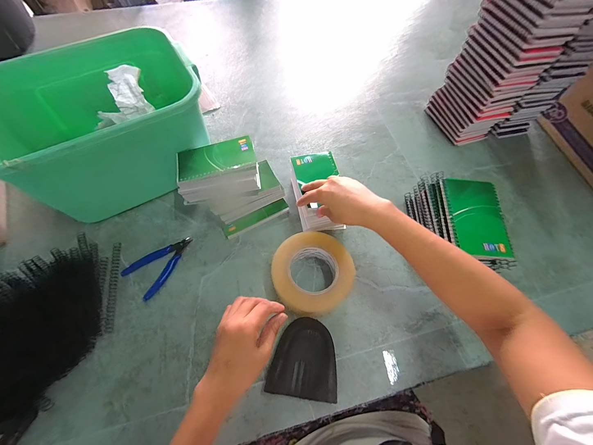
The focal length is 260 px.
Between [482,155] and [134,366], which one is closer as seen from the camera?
[134,366]

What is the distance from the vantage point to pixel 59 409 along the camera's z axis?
385 millimetres

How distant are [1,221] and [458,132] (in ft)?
3.179

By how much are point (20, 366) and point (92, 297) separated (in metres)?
0.117

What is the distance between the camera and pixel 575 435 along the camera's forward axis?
0.203 m

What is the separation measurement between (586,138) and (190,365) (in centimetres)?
90.3

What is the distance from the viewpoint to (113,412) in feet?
1.240

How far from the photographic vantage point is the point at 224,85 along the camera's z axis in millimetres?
709

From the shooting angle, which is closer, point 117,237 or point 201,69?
point 117,237

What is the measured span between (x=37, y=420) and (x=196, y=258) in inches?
12.32

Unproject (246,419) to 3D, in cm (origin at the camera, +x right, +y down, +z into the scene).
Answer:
(-7.2, 28.4, 37.4)

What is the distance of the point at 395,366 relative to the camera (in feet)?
1.331

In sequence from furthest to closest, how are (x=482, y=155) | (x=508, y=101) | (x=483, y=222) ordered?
(x=482, y=155) > (x=508, y=101) > (x=483, y=222)

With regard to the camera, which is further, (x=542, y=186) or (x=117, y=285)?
(x=542, y=186)

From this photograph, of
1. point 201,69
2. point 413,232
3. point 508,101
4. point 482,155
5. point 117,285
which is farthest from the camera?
point 201,69

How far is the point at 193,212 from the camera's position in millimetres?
523

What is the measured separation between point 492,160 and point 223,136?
0.629m

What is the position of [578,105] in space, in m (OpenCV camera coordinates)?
(0.613, -0.253, 0.564)

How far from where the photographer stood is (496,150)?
61.3 cm

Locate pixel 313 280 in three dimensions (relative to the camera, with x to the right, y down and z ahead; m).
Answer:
(0.030, 0.104, 0.463)

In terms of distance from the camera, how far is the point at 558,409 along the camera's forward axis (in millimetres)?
216

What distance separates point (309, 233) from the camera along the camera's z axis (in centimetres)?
42.6

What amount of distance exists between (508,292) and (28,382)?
65.2 cm
